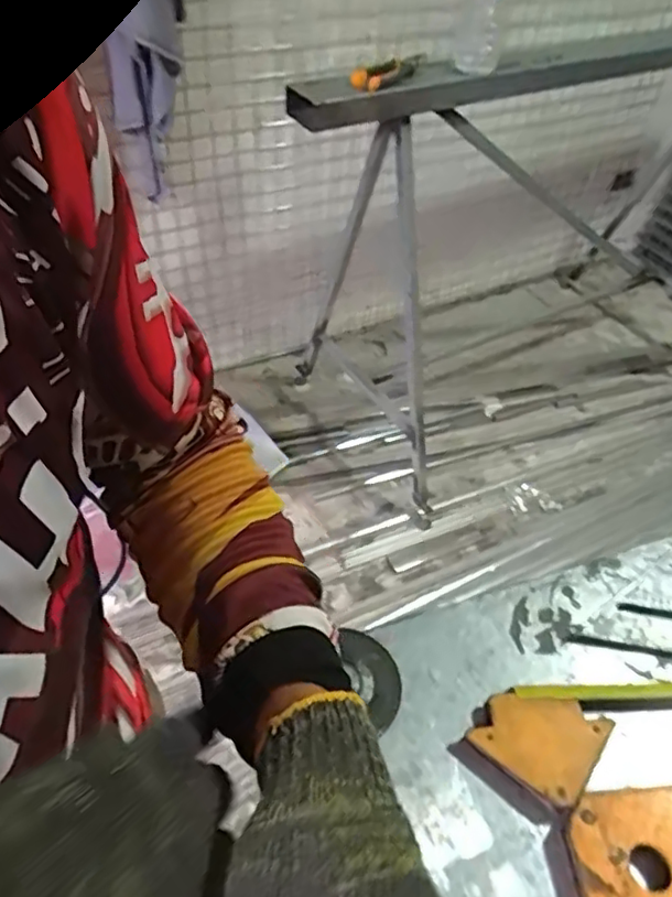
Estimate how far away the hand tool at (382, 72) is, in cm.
117.6
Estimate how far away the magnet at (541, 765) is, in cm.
50.1
